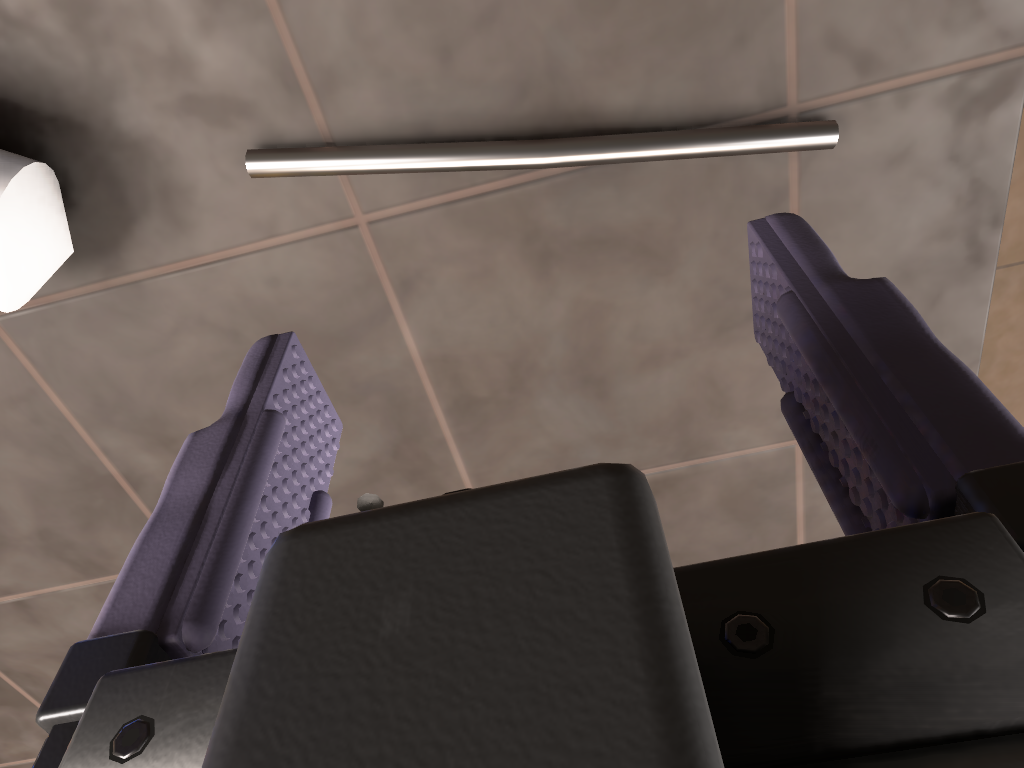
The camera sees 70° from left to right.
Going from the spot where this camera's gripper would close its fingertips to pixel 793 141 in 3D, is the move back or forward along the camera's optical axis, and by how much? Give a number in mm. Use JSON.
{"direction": "forward", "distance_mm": 94}

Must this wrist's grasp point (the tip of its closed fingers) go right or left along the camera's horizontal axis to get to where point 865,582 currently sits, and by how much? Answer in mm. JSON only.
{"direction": "right", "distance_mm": 29}

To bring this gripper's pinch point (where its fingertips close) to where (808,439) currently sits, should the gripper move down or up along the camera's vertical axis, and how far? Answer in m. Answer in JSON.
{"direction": "down", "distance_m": 0.021}

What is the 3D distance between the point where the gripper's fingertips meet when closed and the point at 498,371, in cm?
16.2

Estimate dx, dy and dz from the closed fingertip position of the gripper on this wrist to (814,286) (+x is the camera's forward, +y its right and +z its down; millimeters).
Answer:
(-37, 47, -5)

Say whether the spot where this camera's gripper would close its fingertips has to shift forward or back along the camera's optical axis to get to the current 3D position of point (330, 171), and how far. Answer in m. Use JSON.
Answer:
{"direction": "forward", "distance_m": 0.095}

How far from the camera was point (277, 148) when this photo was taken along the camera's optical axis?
0.25 m

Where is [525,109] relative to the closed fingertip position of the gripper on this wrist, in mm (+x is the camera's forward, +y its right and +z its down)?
(95, 1, -84)

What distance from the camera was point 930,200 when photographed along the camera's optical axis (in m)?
0.28

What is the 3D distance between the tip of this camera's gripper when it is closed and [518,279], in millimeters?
138

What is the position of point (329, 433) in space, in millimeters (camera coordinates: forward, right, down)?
(160, -40, 11)

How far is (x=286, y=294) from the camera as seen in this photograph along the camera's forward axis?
29.4 cm

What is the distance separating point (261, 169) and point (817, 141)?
0.19 metres

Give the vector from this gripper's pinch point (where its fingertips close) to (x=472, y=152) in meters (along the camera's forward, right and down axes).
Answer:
(0.091, -0.017, -0.067)

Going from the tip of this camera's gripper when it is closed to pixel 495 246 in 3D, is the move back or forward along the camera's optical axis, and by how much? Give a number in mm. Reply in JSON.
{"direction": "forward", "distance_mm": 126}

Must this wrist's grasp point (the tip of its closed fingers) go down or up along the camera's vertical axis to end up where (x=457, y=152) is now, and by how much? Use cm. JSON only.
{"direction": "up", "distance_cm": 6.7}

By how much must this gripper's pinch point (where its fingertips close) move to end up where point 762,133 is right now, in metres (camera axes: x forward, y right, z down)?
(0.092, 0.083, -0.074)

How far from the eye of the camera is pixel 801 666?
6.2cm
